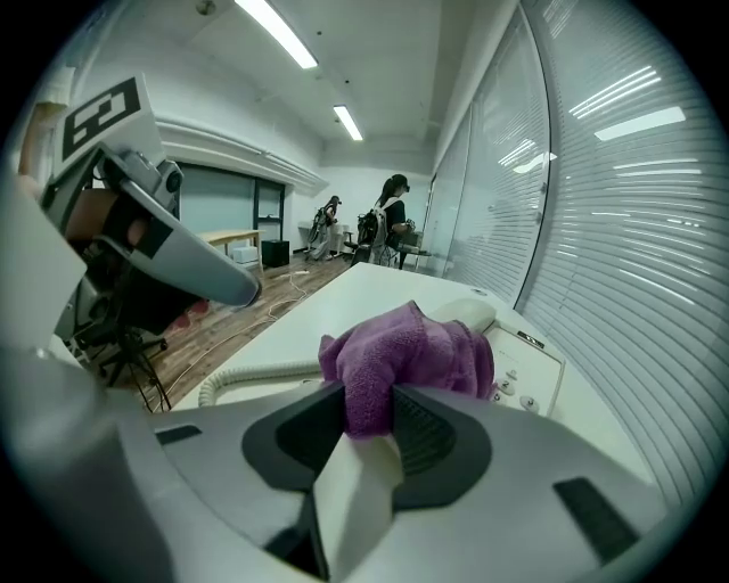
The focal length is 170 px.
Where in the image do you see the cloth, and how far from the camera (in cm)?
[404,355], 10.1 cm

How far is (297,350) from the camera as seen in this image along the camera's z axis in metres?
0.21

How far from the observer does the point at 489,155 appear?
767mm

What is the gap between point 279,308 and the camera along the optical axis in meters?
1.85

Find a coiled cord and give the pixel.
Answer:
[247, 372]

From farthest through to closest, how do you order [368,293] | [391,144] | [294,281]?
[391,144] → [294,281] → [368,293]

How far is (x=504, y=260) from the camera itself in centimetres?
60.6

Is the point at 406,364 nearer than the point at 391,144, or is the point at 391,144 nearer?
the point at 406,364

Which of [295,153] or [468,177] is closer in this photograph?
[468,177]

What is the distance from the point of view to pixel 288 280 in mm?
2632

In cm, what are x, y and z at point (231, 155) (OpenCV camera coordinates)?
(-203.9, -209.6, 177.5)

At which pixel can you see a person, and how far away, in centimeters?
(393, 222), 166.1 centimeters

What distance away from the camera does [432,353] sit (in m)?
0.10

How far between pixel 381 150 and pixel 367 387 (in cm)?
509.1

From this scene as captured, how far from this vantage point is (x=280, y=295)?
213.7cm

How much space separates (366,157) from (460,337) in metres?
5.04

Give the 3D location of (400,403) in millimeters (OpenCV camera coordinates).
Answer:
(18, 60, 83)

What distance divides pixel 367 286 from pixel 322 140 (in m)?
5.23

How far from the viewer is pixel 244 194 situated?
2.59 metres

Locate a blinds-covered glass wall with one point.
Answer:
(614, 206)

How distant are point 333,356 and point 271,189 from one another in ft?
14.45
